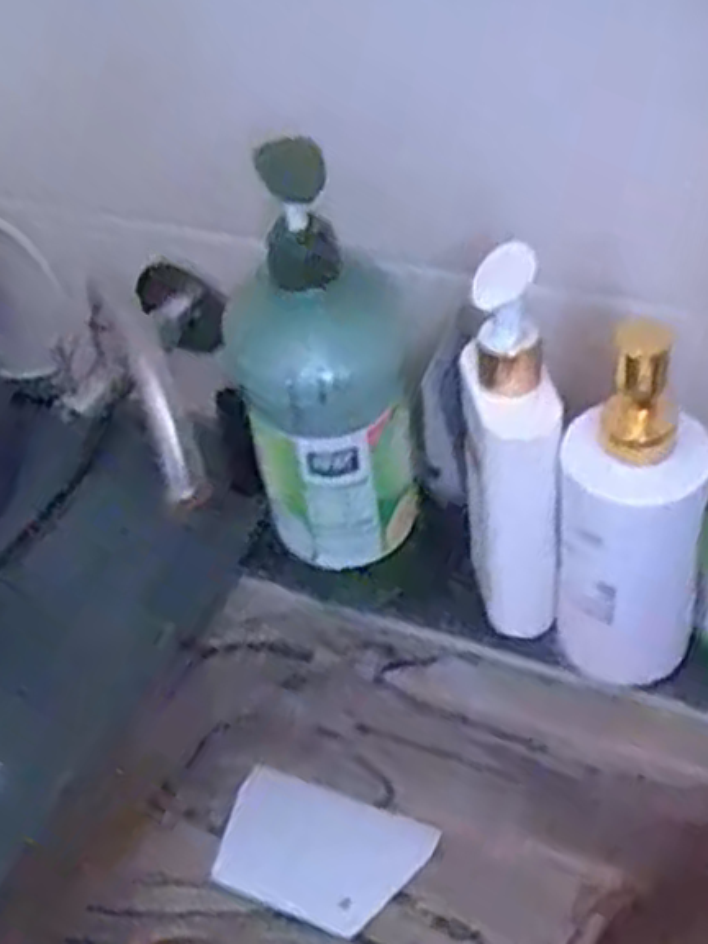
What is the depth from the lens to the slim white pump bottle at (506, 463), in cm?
59.4
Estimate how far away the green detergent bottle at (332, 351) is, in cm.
60.5
